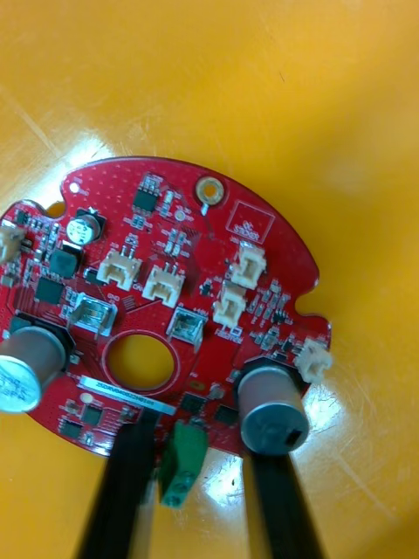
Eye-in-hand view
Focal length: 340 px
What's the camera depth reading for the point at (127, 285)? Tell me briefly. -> Seen from the camera, the point at (127, 285) lies at a depth of 8.2 cm.
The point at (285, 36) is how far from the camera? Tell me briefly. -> Along the camera's viewing axis, the point at (285, 36) is 8.4 cm out.
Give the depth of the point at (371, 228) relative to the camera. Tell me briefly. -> The distance from the camera to the point at (371, 228) is 9.4 cm.
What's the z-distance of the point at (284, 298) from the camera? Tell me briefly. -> The point at (284, 298) sits 8.5 cm from the camera.
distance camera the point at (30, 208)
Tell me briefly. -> The distance from the camera to the point at (30, 208) is 8.3 cm.
